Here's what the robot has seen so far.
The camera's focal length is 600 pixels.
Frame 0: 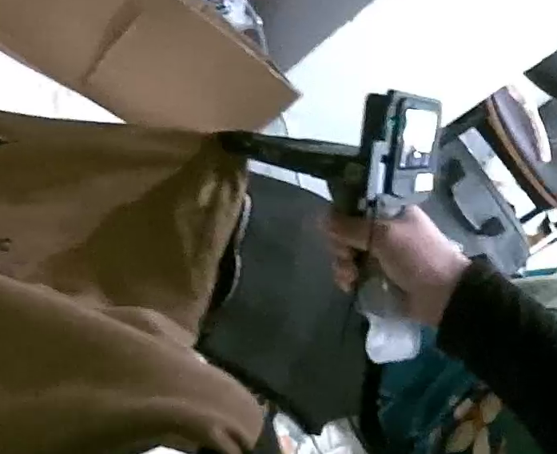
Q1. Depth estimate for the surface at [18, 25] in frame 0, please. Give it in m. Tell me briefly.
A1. Close to 0.716 m.

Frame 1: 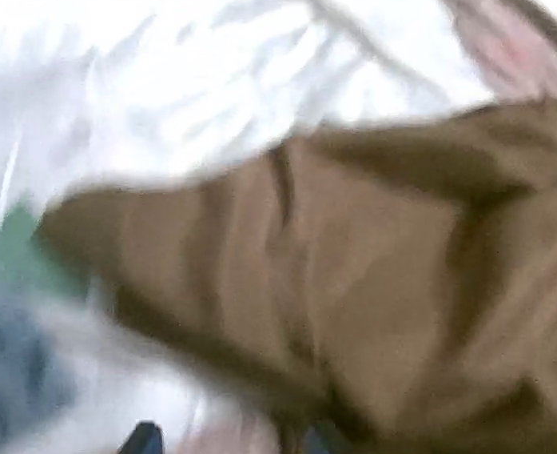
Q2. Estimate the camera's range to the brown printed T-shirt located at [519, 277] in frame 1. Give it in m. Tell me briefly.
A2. Around 0.279 m.

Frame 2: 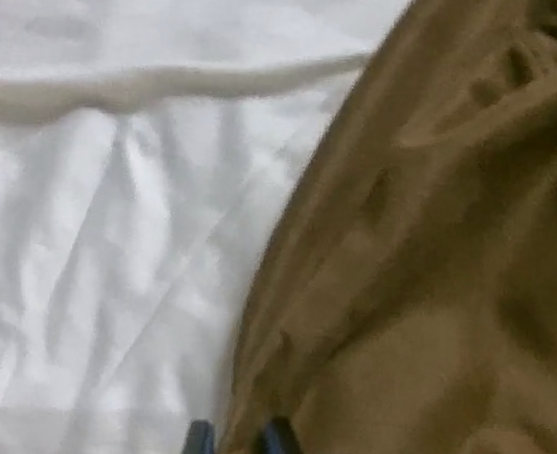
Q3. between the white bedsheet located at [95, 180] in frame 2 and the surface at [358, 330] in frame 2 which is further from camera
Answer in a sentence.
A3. My answer is the white bedsheet located at [95, 180] in frame 2.

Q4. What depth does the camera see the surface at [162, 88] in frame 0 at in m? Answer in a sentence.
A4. The surface at [162, 88] in frame 0 sits about 0.816 m away.

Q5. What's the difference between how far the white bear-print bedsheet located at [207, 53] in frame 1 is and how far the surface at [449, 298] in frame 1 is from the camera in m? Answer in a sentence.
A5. That's about 0.119 m.

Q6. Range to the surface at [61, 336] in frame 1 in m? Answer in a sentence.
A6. The camera is 0.289 m from the surface at [61, 336] in frame 1.

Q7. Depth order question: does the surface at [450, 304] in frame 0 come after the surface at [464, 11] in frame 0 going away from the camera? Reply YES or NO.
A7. NO

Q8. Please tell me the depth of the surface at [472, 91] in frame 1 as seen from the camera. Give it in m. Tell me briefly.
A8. Depth: 0.421 m.

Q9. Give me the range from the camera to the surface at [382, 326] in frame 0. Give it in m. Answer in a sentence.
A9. It's 0.477 m away.

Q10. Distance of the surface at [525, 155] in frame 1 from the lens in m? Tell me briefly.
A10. Estimated at 0.351 m.

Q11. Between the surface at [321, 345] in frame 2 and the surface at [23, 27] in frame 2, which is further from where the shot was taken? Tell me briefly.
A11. the surface at [23, 27] in frame 2

